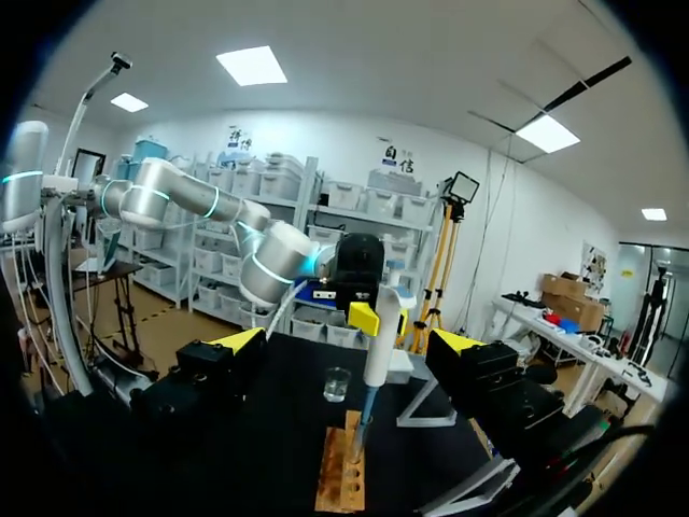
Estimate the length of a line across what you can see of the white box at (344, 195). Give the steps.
True span ≈ 26.8 cm
Edges: (328, 194), (359, 197)
Span in pixels = √((359 - 328)² + (197 - 194)²) = 31 px
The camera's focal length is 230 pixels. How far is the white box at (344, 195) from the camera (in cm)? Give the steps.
Depth = focal length · true span / span in pixels = 230 · 26.8 / 31 = 198.8 cm
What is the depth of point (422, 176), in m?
2.382
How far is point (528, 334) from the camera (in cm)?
215.5
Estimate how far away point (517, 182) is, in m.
2.337
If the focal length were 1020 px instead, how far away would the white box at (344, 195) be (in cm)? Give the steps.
Depth = focal length · true span / span in pixels = 1020 · 26.8 / 31 = 881.8 cm
